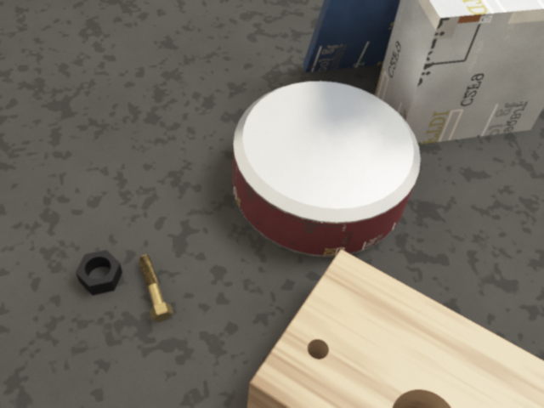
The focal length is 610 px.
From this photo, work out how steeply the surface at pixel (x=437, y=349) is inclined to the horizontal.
~0 deg.
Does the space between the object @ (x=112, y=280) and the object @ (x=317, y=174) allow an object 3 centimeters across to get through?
Yep.
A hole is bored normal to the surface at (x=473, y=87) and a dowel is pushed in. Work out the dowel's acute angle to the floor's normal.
~90 deg.
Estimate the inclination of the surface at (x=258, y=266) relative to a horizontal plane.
~0 deg.
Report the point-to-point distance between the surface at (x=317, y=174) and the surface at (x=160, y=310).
~9 centimeters.
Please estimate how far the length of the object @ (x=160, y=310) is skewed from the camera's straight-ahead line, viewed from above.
~27 deg.
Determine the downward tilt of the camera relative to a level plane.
~53 deg.
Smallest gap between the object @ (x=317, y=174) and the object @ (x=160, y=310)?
~5 centimeters.
